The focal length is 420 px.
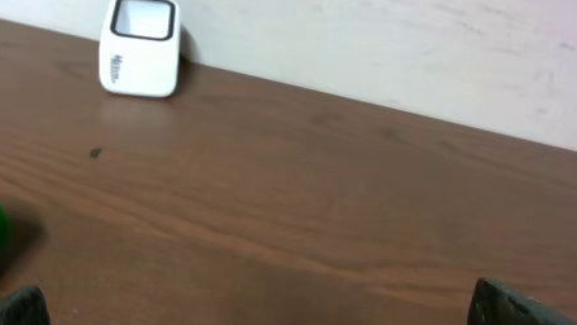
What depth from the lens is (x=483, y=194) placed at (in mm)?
453

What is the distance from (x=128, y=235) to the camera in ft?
0.995

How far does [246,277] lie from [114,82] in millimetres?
294

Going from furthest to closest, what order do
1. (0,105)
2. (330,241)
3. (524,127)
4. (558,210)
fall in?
(524,127), (558,210), (0,105), (330,241)

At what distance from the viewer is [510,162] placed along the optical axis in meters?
0.529

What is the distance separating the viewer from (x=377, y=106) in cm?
58.8

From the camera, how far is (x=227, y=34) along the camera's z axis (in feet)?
1.871

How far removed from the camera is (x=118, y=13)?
48.1 centimetres

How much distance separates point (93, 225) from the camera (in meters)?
0.303

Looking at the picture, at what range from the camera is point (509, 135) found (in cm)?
59.6

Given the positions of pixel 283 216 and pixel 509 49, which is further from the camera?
pixel 509 49

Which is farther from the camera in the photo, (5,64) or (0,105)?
(5,64)

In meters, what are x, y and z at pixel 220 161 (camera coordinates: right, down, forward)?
(-0.067, -0.001, 0.406)

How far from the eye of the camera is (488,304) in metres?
0.091

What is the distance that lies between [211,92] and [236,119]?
72 millimetres

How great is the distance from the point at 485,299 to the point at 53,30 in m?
0.675

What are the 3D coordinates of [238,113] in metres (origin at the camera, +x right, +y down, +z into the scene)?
(-0.060, -0.058, 0.495)

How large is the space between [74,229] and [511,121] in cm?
54.8

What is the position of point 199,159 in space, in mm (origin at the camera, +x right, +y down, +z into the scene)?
(-86, -2, 401)

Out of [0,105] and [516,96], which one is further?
[516,96]

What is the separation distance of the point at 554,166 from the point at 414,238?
0.947 ft

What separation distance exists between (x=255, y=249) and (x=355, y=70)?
1.110 ft

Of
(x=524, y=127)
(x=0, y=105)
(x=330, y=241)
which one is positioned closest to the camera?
(x=330, y=241)
